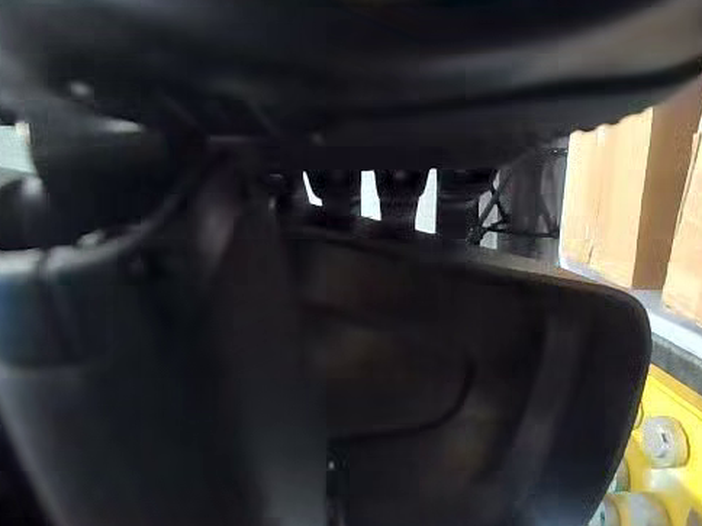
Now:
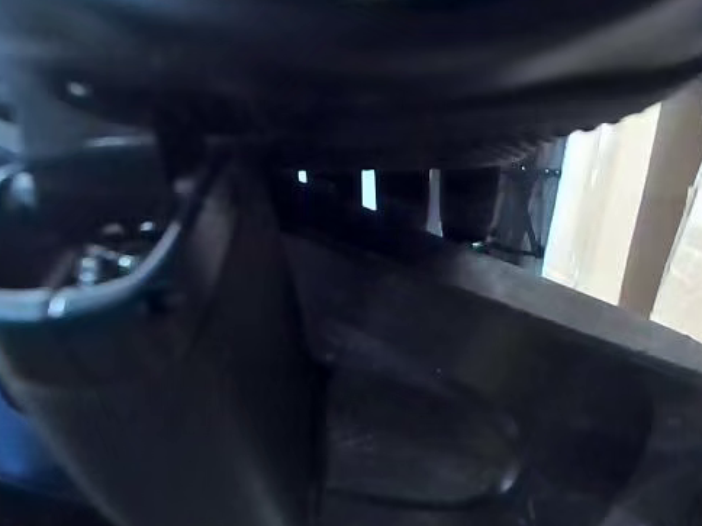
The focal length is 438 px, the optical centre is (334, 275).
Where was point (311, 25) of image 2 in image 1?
on the gripper
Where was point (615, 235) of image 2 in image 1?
[627, 191]
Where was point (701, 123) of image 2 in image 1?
hidden
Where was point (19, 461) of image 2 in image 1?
hidden
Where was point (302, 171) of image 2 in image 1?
on the gripper
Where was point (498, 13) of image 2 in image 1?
on the gripper
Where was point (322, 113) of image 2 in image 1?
on the gripper
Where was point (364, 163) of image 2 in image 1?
on the gripper
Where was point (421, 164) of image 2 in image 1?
on the gripper
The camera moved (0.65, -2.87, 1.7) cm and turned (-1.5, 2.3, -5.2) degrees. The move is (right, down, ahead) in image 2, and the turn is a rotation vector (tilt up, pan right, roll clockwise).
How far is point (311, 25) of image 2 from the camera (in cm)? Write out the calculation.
Match in image 1: it moves with the camera, so can't triangulate
Depth ≈ 4.7 cm
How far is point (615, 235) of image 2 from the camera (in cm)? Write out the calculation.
Match in image 1: (627, 191)
Lens distortion: small
Without the rotation = (627, 191) rotated by (1.5, -2.3, 5.2) degrees = (610, 207)
Shift in y = 207 − 235 = -28 px
Pixels from centre = 207 − 275 = -68 px
Depth = (focal length × move down − pixels from centre × move ahead) / shift = (438 × (-2.87) − (-68) × 1.7) / (-28) = (-1257.06 − (-115.6)) / (-28) = -1141.46 / (-28) = 40.8 cm
